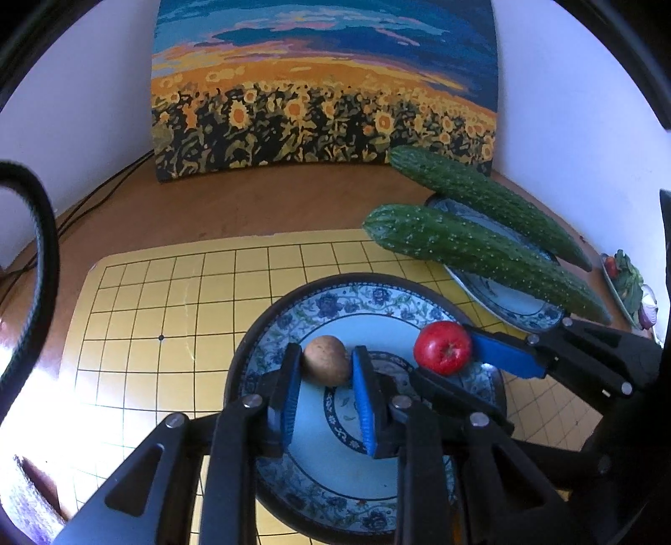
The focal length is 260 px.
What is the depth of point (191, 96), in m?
0.193
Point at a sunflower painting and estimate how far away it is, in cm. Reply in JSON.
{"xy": [323, 87], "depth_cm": 22.6}
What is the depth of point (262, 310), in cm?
15.0
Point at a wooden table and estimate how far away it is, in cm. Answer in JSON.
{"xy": [251, 206], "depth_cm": 21.7}
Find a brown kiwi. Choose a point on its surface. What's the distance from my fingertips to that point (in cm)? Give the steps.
Where the fingertips would meet: pixel (324, 353), depth: about 13.1 cm
Brown kiwi: pixel (326, 360), depth: about 11.0 cm
Forward = object depth - fingertip depth = 11.0 - 13.1 = -2.1 cm
Right of the fingertips: about 0.1 cm
Down from the fingertips: about -0.2 cm
Distance = sqrt(forward^2 + right^2 + down^2) = sqrt((-2.1)^2 + 0.1^2 + (-0.2)^2) = 2.1 cm
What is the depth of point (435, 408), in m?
0.099
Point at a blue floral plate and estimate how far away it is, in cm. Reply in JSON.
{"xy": [293, 310], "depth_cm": 13.9}
